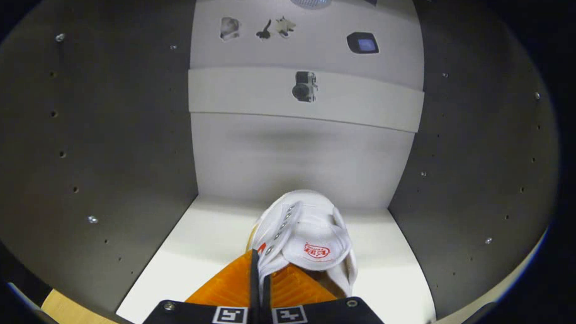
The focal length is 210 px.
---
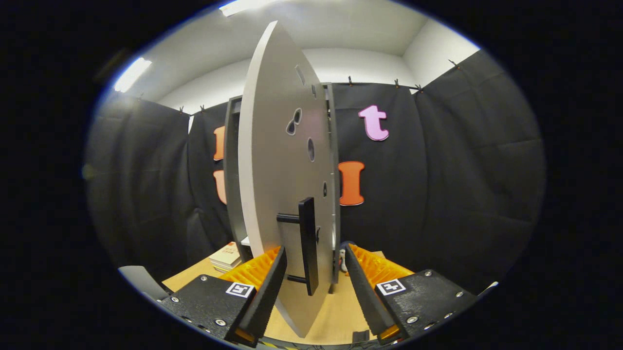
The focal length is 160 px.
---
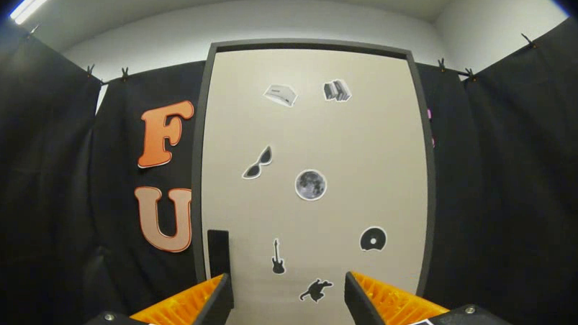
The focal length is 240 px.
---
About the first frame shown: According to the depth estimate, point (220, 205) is 30.6 cm from the camera.
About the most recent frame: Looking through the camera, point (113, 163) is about 84.7 cm away.
